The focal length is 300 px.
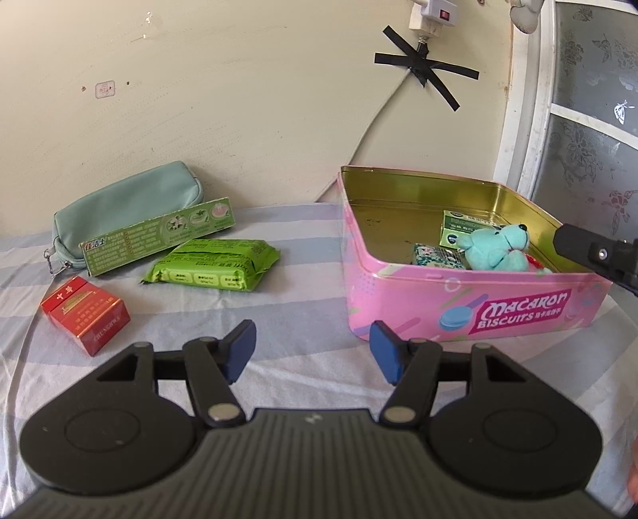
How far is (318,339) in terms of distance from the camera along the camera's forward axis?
8.96 inches

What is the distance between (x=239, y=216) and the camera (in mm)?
426

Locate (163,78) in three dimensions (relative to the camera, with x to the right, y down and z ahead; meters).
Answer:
(-0.209, -0.253, 0.328)

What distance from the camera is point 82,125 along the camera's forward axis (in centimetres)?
31.8

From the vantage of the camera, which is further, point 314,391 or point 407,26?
point 407,26

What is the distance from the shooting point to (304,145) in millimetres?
442

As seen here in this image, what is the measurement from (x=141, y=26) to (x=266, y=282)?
0.40m

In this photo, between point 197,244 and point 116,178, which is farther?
point 116,178

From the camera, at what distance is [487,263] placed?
0.864 feet

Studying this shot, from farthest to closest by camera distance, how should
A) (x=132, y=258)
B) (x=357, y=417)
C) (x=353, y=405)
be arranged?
(x=132, y=258)
(x=353, y=405)
(x=357, y=417)

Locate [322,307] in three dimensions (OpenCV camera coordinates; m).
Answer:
(0.010, 0.044, 0.260)

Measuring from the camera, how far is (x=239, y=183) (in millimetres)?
447

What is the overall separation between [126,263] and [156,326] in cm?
10.8

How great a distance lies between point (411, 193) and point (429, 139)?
123mm

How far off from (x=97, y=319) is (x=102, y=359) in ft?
0.10

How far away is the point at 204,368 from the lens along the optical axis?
78mm

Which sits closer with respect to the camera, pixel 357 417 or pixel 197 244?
pixel 357 417

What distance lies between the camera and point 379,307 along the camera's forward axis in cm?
20.6

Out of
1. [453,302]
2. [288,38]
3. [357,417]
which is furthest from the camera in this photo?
[288,38]

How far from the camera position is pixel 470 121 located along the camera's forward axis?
0.49m

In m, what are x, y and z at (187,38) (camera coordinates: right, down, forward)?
(-0.173, -0.304, 0.306)

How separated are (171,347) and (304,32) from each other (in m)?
0.43

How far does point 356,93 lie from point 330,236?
0.24m
